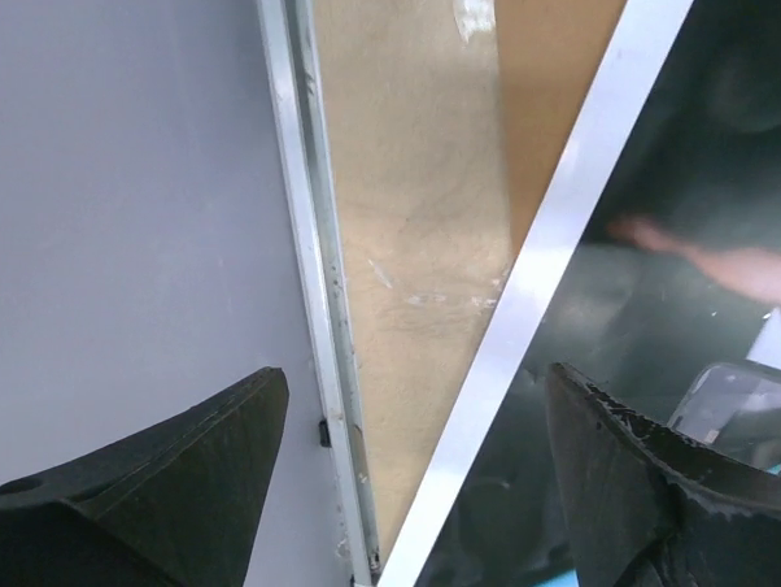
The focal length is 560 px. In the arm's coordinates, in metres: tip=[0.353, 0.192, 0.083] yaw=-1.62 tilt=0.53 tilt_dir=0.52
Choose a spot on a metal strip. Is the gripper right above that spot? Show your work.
Metal strip: at (535, 291)
Where the gripper would land: (477, 283)
Gap right in the image ≈ 0.021 m
Gap up in the image ≈ 0.000 m
Image right, in the arm's axes = (cos(yaw), sin(yaw)) = (cos(-1.62), sin(-1.62)) = (-0.049, -0.999)
Image up, in the arm's axes = (-sin(yaw), cos(yaw)) = (0.999, -0.049)
Move = gap right × image right + gap up × image up = 0.021 × (-0.049, -0.999) + 0.000 × (0.999, -0.049) = (-0.001, -0.021) m
New position = tip + move = (0.353, 0.192) + (-0.001, -0.021) = (0.352, 0.171) m
Distance to move = √((-0.001)² + (-0.021)²) = 0.021 m
Lined up (within 0.02 m)? 0.021 ≥ 0.02, so no
